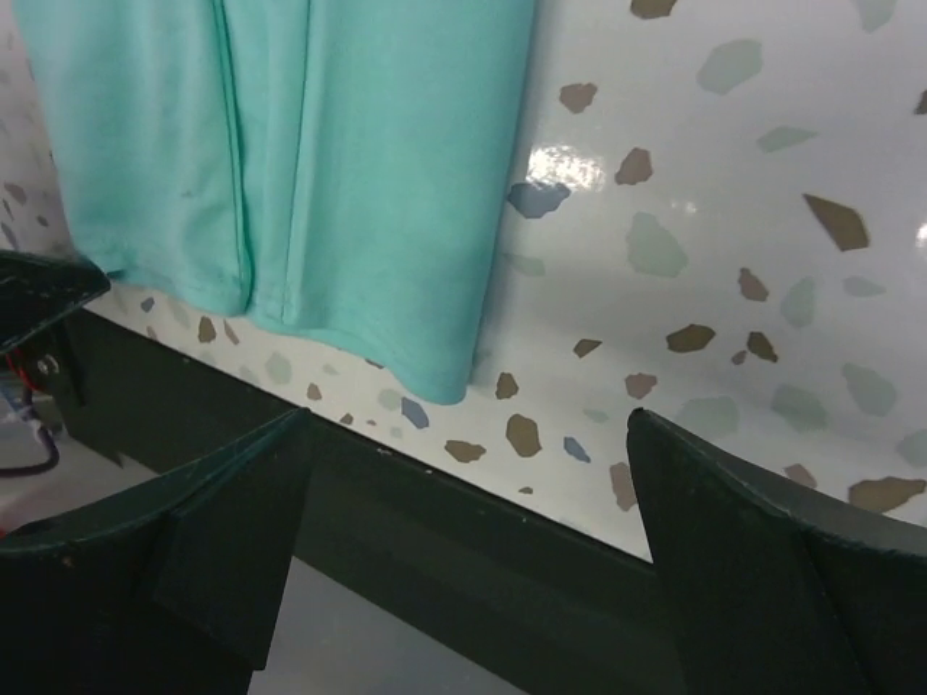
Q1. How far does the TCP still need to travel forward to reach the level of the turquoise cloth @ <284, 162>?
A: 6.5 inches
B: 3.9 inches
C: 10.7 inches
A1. B

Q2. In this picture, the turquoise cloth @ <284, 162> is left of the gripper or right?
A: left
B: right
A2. A

